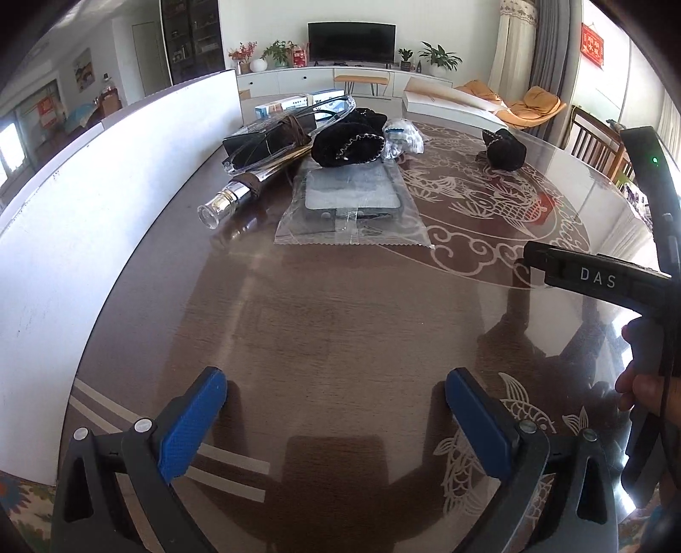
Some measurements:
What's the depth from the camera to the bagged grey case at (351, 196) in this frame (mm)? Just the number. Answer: 183
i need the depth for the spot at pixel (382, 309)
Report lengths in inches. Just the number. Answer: 5.5
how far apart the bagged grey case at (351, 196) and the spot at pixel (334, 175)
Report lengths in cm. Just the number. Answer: 3.3
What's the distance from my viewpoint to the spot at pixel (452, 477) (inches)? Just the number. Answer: 3.4
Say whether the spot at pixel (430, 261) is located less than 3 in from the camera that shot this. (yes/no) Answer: no
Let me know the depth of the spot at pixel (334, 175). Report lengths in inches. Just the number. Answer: 7.9
